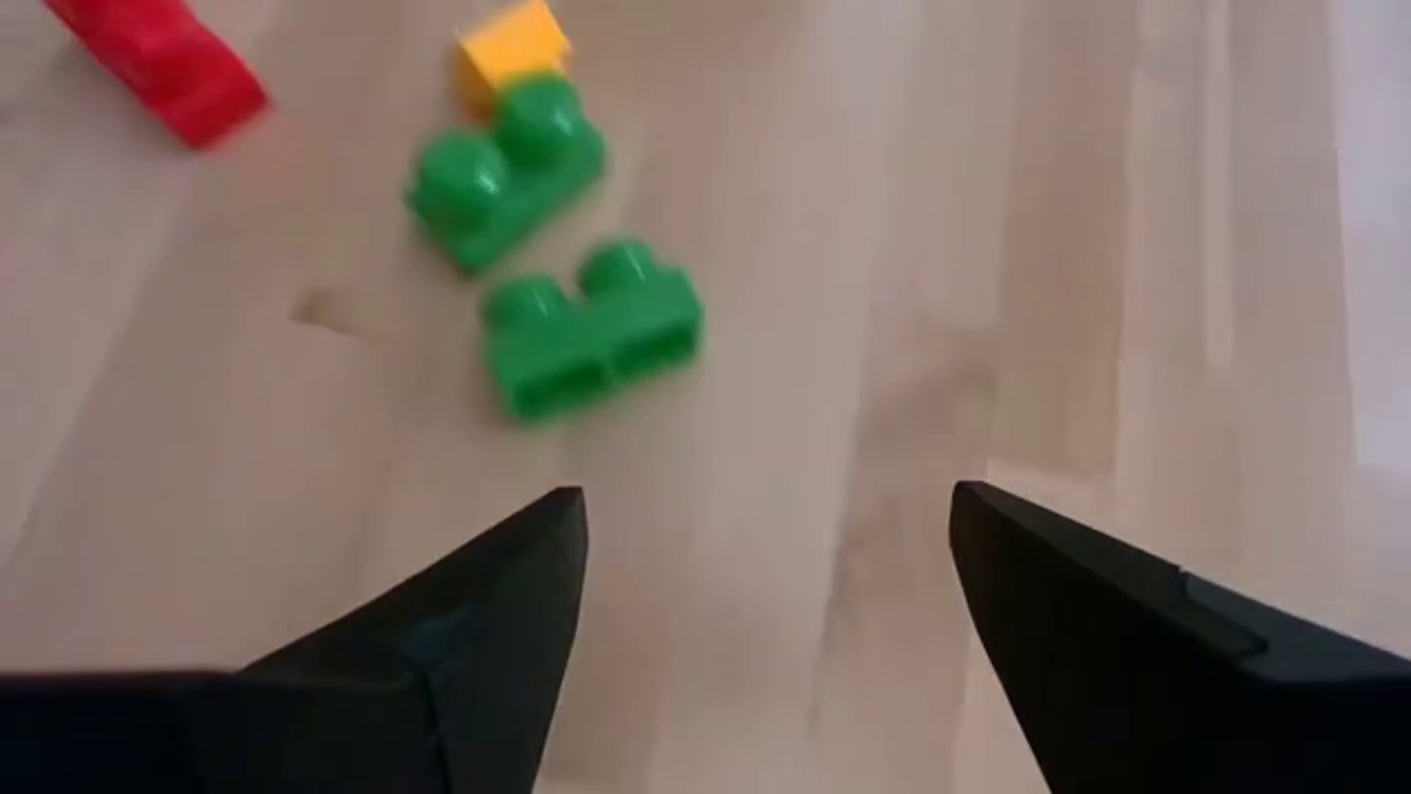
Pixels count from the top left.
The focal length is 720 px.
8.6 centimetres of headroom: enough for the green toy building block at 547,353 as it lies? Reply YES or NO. YES.
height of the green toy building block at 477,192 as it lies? ~4.0 centimetres.
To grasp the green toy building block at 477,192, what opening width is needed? ~3.4 centimetres.
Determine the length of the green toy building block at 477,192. ~5.9 centimetres.
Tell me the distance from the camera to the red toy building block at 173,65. ~21.7 centimetres.
